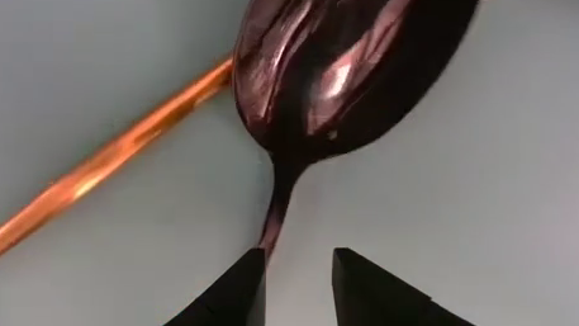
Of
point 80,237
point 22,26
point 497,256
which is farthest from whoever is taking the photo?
point 497,256

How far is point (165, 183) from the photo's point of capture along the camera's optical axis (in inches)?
4.07

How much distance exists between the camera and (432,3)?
0.09 meters

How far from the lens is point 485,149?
111mm

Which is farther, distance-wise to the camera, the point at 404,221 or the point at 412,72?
the point at 404,221

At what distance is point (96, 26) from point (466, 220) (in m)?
0.11

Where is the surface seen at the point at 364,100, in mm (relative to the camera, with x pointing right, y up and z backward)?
(16, 13, -91)

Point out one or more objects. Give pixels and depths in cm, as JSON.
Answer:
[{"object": "copper spoon handle", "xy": [48, 204], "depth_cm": 10.1}, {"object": "dark spoon", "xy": [356, 50], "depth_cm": 8.7}]

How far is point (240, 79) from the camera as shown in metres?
0.09

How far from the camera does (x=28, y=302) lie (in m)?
0.12

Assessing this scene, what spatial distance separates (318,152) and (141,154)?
1.70 inches

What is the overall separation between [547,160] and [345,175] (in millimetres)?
56

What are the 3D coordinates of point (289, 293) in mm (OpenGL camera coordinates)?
(0, -41, -127)

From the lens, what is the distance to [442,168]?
4.42 inches

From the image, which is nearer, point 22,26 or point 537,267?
point 22,26

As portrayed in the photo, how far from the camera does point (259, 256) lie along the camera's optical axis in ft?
0.32

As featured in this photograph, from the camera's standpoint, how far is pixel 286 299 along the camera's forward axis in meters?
0.13

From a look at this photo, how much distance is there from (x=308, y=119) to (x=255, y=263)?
34mm
